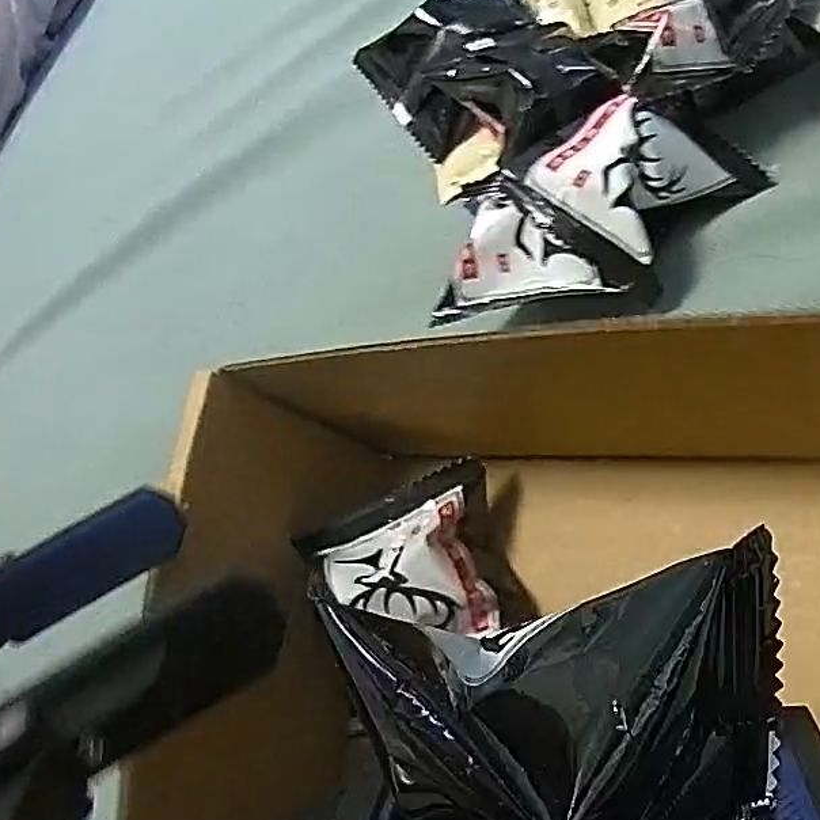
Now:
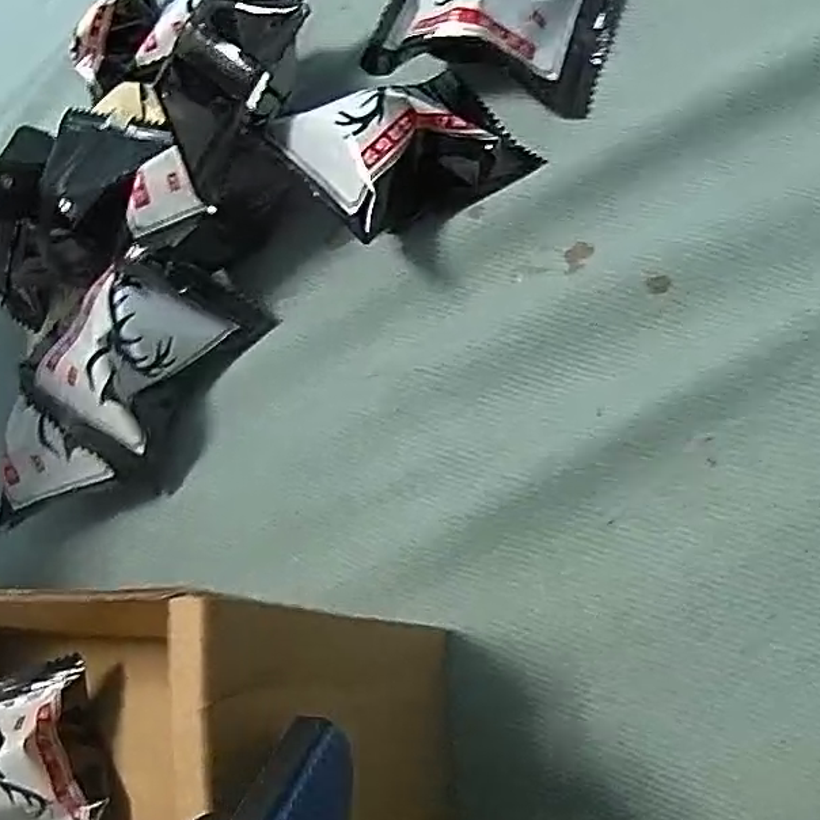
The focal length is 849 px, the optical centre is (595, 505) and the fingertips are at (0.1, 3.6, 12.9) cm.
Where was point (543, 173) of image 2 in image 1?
out of view
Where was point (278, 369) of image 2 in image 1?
[779, 221]
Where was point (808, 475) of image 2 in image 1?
out of view
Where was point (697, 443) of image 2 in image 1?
out of view
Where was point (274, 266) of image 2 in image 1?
[761, 138]
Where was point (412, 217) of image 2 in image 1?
out of view
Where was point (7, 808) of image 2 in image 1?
[409, 617]
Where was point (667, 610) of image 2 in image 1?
out of view
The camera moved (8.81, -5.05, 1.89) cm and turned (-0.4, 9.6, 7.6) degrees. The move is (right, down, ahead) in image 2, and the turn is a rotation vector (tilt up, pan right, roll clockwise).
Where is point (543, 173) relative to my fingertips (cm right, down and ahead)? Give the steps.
Same point in image 1: out of view, so can't triangulate
Depth by eye ≈ 19.8 cm
Right of the camera ≈ -1.3 cm
Down from the camera ≈ -8.2 cm
Offset = (right, down, depth) - fingertips = (-1.3, -8.2, 19.8) - (0.1, 3.6, 12.9) = (-1.4, -11.8, 6.9) cm
Between the fingers? no
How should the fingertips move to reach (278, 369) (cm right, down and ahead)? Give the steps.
Same point in image 1: (779, 221)
Lens distortion: too large to triangulate
Depth by eye ≈ 21.3 cm
Right of the camera ≈ -8.4 cm
Down from the camera ≈ -3.6 cm
Offset = (right, down, depth) - fingertips = (-8.4, -3.6, 21.3) - (0.1, 3.6, 12.9) = (-8.5, -7.2, 8.4) cm
Between the fingers? no
